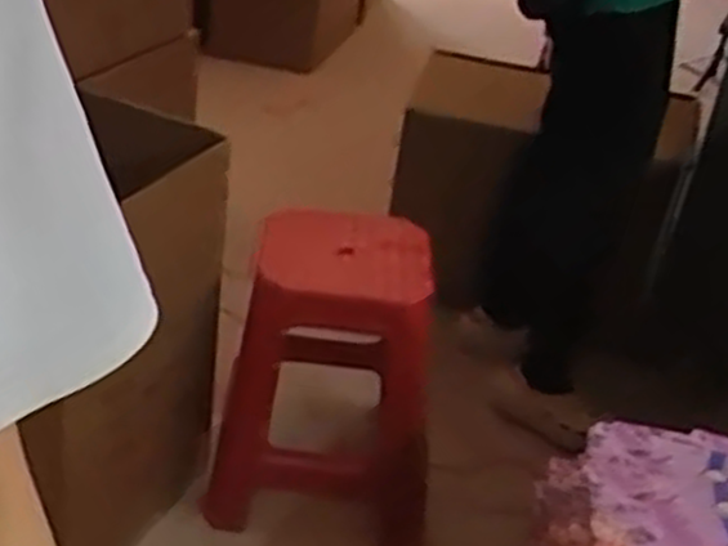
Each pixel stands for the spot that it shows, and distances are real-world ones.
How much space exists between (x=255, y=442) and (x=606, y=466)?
118.8cm

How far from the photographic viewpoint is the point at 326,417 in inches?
83.37

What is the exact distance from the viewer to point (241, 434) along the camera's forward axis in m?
1.815

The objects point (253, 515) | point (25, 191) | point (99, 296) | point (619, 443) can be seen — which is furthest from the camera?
point (253, 515)

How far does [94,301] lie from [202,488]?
1510mm

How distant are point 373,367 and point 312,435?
0.215m

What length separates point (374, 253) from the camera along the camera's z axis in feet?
5.845

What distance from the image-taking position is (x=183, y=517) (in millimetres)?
1735

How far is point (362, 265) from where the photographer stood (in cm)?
174.8

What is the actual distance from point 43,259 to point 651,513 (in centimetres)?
44.4

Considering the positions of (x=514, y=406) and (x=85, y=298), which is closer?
(x=85, y=298)

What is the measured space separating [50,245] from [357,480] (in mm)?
1585

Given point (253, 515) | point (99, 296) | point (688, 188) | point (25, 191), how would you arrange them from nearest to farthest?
point (25, 191)
point (99, 296)
point (253, 515)
point (688, 188)

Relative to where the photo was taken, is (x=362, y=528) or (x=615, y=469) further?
(x=362, y=528)

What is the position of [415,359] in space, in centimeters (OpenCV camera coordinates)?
(8.1, 13.9, 165.3)

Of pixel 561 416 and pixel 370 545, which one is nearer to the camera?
pixel 370 545

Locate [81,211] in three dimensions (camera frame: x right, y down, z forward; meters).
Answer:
(-0.088, -0.019, 0.312)

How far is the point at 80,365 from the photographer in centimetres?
31.5

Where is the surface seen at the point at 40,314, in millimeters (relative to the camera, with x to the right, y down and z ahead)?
(-99, 13, 305)

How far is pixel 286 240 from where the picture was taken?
1.748 metres

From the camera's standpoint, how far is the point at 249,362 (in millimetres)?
1798

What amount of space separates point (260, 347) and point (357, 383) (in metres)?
0.389

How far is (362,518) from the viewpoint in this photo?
180.0 centimetres
